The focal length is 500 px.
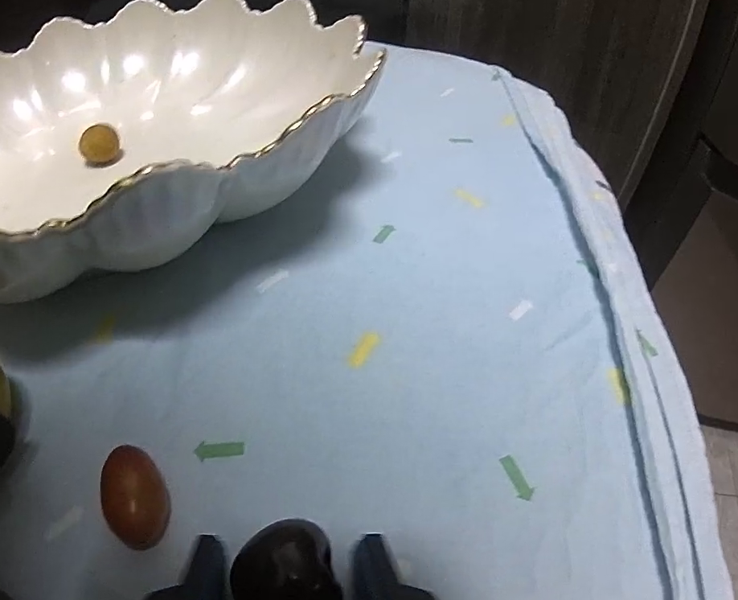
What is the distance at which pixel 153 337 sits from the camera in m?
0.162

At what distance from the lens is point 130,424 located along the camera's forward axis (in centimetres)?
13.7

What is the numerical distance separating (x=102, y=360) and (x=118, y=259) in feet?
0.128

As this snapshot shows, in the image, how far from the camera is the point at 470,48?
499 millimetres

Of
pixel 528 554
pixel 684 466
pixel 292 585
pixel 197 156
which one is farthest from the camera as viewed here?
pixel 197 156

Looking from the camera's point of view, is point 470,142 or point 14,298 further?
point 470,142

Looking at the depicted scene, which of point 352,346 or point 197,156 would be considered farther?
point 197,156

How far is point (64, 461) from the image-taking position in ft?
0.410

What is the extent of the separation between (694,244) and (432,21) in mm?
378

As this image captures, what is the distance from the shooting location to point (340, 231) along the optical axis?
209 millimetres

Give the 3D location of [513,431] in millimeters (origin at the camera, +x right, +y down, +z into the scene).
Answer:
(47, 40, 150)

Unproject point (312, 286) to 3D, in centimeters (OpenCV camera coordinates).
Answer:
(-2.1, -0.5, 18.5)

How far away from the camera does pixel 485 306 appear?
7.36 inches

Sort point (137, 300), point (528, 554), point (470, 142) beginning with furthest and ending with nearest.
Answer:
point (470, 142)
point (137, 300)
point (528, 554)

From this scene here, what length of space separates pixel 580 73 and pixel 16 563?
0.631m

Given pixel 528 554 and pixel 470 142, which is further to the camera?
pixel 470 142

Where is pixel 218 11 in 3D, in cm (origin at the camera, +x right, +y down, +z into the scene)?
(-8.9, -20.2, 28.6)

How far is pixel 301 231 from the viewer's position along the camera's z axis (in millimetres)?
207

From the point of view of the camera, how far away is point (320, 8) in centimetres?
47.7

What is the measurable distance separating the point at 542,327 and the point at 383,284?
0.206ft

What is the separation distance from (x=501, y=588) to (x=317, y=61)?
253mm

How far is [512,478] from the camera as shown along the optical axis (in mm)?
138

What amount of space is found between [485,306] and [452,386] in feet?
0.135
